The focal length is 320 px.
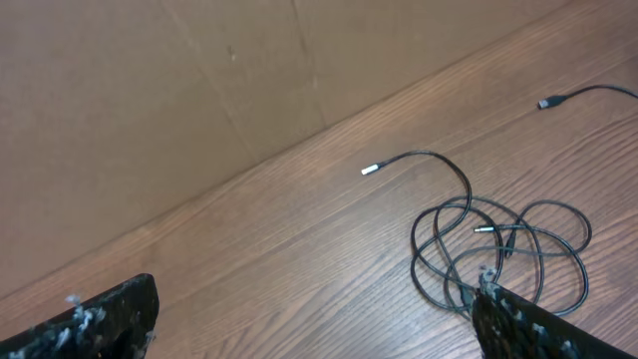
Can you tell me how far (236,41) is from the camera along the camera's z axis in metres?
0.415

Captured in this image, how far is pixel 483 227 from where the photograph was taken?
0.477 meters

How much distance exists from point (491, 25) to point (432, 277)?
19.26 inches

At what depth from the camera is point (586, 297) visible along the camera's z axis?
0.415 meters

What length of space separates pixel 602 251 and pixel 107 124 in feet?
2.248

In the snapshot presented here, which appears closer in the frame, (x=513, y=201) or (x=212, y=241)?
(x=513, y=201)

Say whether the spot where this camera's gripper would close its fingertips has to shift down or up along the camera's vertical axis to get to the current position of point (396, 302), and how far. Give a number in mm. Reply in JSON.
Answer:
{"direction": "down", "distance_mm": 138}

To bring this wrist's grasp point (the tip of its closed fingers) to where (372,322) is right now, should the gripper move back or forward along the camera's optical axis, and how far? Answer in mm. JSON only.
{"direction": "forward", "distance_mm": 351}

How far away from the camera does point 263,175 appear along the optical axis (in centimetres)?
59.9

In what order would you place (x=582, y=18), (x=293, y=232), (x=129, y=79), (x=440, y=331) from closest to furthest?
(x=129, y=79) < (x=440, y=331) < (x=293, y=232) < (x=582, y=18)

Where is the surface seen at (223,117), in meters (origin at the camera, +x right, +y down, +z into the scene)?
(-0.147, -0.096, 0.495)

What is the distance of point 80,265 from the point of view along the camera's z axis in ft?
1.890

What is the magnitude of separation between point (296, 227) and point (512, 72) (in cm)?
49.9

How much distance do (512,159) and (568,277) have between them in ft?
0.629

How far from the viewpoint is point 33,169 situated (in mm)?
420

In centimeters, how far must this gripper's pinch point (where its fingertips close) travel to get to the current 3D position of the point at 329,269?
41.1

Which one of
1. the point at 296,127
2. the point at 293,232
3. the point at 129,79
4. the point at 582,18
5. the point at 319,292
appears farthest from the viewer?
the point at 582,18

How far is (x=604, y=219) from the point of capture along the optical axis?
17.94 inches

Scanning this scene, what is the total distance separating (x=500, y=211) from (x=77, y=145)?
60.4 cm

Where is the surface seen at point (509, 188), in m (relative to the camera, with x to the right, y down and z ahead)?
(0.296, 0.014, 0.502)

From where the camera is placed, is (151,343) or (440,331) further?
(151,343)

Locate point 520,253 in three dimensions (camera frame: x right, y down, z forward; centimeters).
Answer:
(28.4, 10.4, 45.4)

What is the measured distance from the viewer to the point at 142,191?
1.752ft

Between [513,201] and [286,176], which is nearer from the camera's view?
[513,201]

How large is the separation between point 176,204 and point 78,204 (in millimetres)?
148

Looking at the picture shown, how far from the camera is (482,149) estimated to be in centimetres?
54.3

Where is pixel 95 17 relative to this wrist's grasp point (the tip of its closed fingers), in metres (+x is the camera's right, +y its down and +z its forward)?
(-0.229, -0.200, 0.233)
